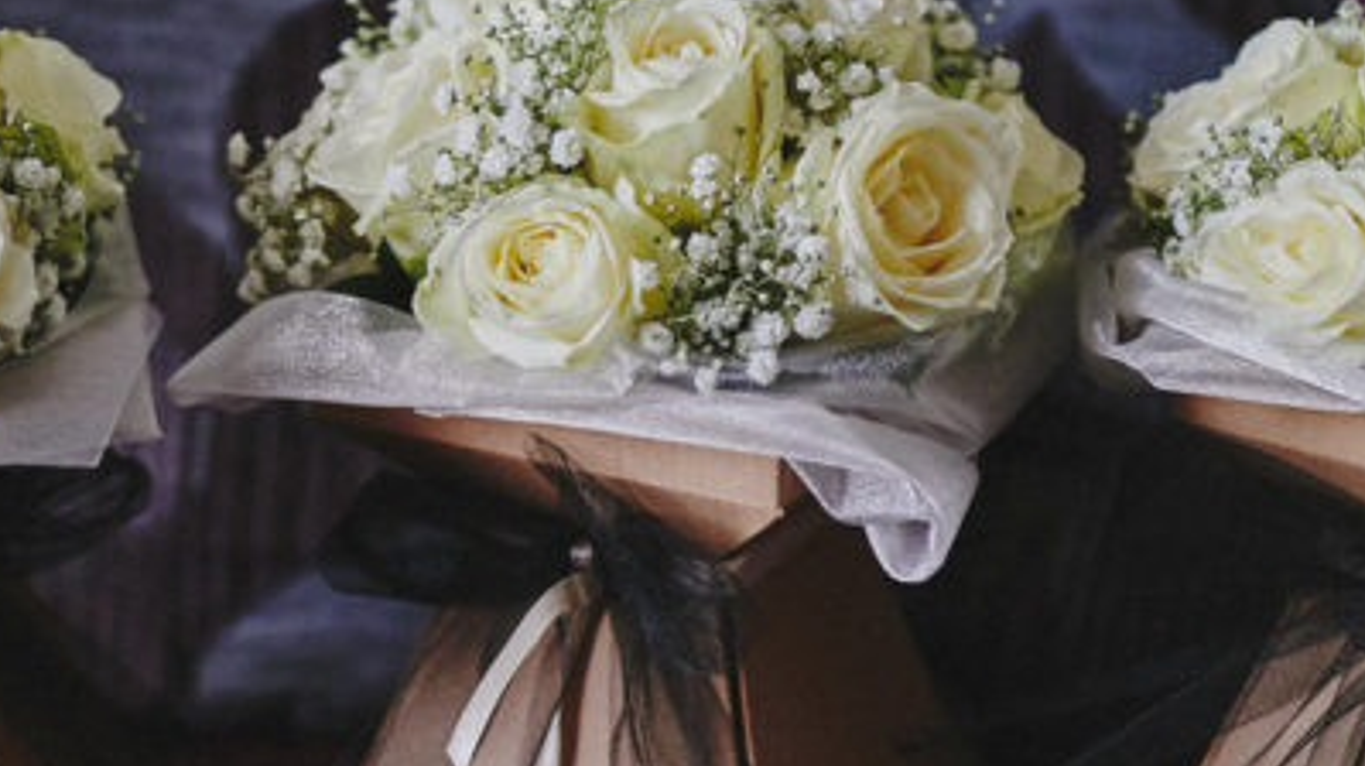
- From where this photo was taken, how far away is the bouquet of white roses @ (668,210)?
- 87.7 cm.
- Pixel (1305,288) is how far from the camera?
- 85.3 cm.
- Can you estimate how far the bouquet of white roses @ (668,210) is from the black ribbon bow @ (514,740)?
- 16.5 cm.
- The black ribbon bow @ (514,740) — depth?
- 94.4 cm.
